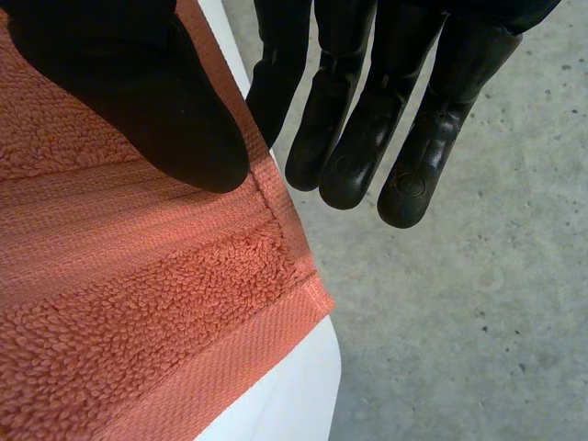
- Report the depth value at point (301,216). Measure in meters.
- 0.535 meters or so.
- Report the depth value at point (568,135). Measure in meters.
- 0.428 meters or so.
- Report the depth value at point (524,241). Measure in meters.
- 0.466 meters or so.
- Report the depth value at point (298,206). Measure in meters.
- 0.534 meters or so.
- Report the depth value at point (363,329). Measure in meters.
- 0.550 meters or so.
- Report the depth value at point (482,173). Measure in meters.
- 0.461 meters or so.
